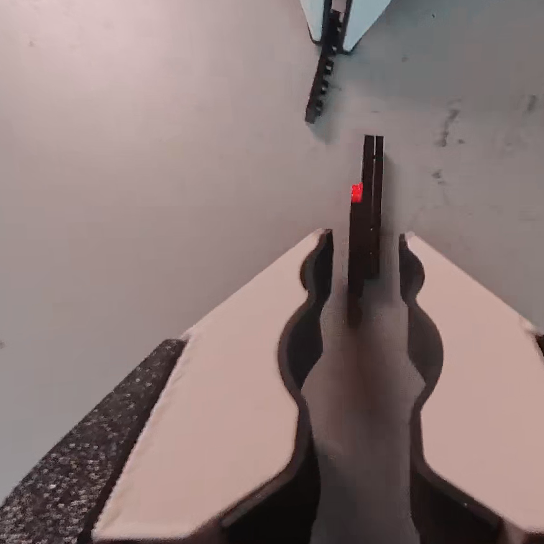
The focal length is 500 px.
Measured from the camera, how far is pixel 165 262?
169mm

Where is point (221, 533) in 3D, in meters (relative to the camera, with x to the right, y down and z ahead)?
(-0.005, 0.033, 0.065)

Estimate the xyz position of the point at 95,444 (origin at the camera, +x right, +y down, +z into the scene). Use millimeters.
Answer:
(-24, 26, 81)

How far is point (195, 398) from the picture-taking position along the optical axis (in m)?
0.086

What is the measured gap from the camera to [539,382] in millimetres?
77

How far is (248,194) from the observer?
0.172 m

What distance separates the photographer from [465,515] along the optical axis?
63mm

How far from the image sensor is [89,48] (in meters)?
0.191

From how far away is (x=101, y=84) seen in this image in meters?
0.187

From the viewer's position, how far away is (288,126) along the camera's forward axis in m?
0.177

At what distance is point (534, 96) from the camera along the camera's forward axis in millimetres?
172
